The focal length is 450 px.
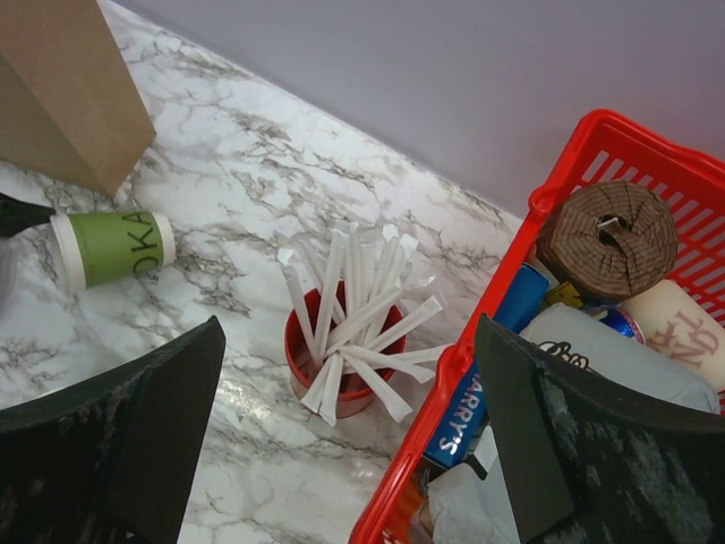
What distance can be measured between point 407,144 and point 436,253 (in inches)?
6.88

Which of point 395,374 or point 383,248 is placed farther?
point 395,374

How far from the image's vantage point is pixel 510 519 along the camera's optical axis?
0.962ft

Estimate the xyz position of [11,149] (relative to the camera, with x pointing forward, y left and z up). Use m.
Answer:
(0.543, 0.437, 0.155)

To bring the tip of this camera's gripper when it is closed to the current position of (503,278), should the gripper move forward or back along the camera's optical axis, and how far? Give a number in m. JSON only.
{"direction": "forward", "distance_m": 0.189}

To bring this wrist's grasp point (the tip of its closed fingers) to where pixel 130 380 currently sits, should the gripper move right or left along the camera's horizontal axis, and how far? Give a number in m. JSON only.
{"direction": "left", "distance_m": 0.045}

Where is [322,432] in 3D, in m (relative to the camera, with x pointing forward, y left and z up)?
(0.497, 0.048, -0.177)

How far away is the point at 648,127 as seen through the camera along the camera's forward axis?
1.501 ft

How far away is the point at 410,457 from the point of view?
27.1 cm

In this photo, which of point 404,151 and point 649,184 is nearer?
point 649,184

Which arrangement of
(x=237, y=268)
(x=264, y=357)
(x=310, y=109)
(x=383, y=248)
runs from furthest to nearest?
(x=310, y=109) → (x=237, y=268) → (x=264, y=357) → (x=383, y=248)

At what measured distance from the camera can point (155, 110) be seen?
25.71 inches

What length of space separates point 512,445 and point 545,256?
0.309 metres

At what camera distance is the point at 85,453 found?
77 millimetres

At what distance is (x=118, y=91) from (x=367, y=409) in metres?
0.480

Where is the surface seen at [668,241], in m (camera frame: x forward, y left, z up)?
(0.379, -0.262, 0.028)

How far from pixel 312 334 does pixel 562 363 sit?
0.320 m

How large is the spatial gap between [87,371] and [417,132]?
0.513m

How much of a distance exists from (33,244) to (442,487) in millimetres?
555

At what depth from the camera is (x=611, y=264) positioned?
37.2 cm

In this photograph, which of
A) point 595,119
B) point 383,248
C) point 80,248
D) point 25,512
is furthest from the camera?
point 80,248

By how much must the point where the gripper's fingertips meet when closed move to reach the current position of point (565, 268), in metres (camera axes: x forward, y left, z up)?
(0.229, -0.177, 0.025)

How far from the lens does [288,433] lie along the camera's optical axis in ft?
1.615

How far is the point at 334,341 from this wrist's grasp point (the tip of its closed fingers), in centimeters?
29.4

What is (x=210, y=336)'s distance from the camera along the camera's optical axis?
0.139 meters

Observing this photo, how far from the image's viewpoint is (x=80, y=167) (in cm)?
52.8

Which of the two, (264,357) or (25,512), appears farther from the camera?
(264,357)
